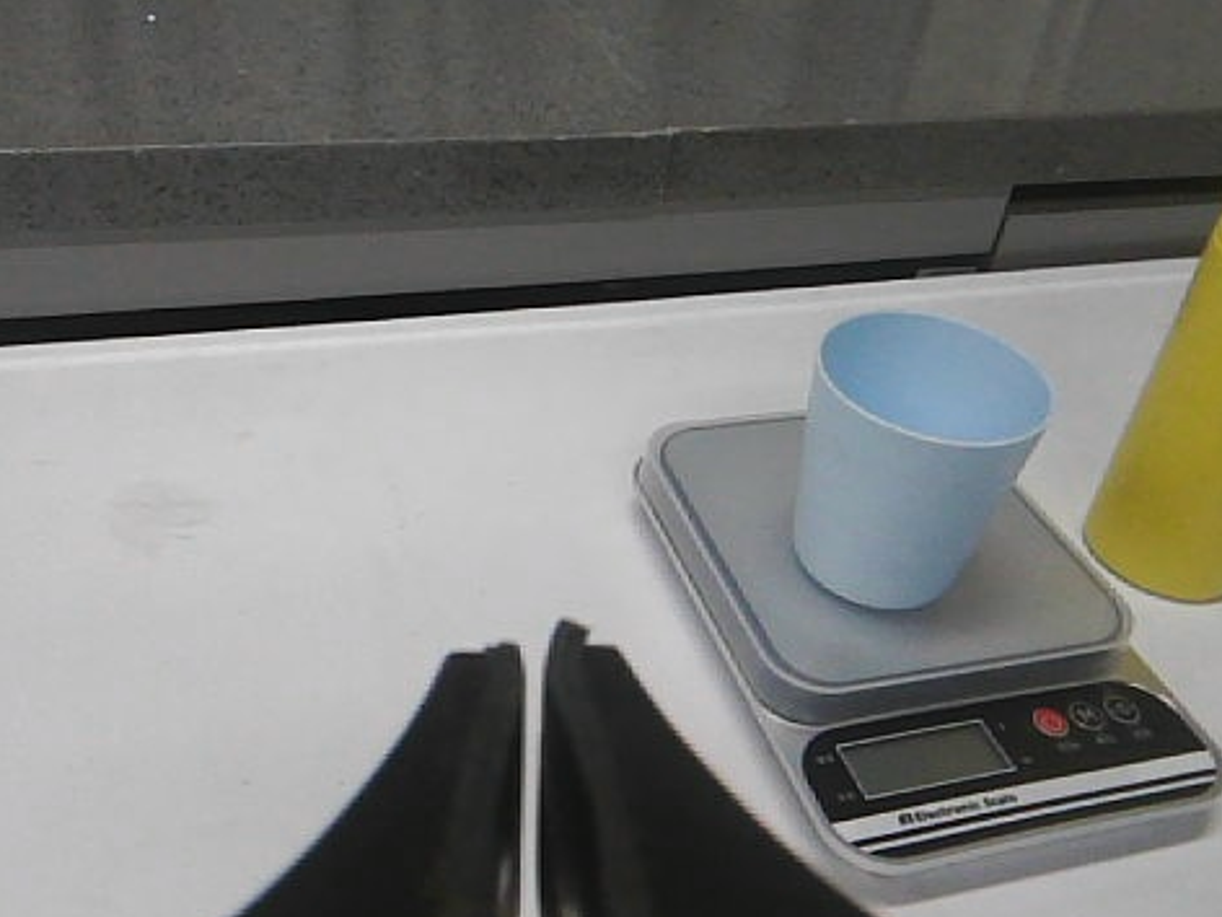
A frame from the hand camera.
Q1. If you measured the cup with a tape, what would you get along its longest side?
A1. That's around 10.0 cm.

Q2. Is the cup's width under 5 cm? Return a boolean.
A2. false

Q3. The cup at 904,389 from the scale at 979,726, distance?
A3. The distance is about 11.6 cm.

